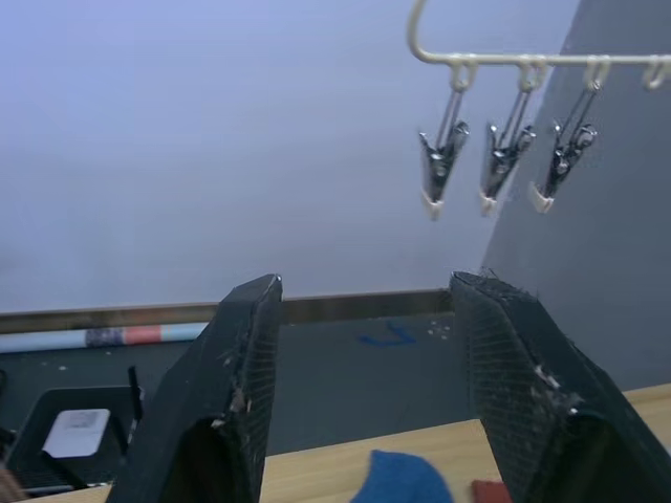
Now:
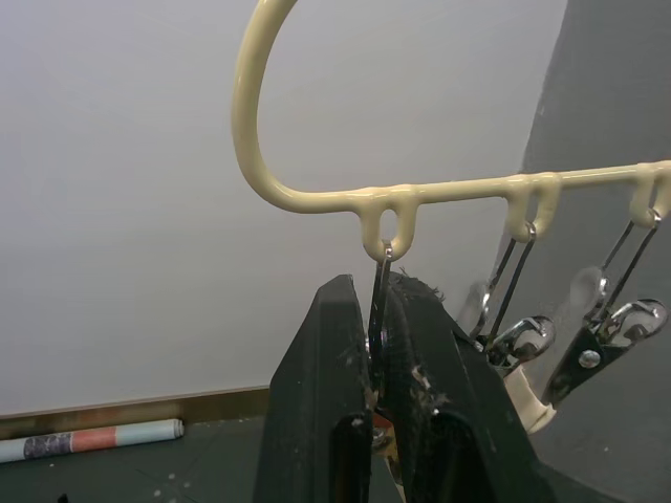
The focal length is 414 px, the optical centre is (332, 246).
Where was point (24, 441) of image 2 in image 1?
[84, 332]
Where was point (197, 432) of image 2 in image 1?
hidden
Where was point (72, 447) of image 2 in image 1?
[125, 340]
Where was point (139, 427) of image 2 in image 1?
[181, 326]
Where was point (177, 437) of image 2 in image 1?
hidden
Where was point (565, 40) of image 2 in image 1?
out of view
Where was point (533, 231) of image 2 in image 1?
moved
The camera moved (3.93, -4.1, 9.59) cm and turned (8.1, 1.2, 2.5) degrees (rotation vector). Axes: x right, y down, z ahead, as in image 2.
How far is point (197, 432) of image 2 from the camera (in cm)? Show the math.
Same point in image 1: hidden, so can't triangulate
Depth by eye ≈ 104.5 cm
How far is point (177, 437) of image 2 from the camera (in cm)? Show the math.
Same point in image 1: hidden, so can't triangulate
Depth by eye ≈ 102.3 cm
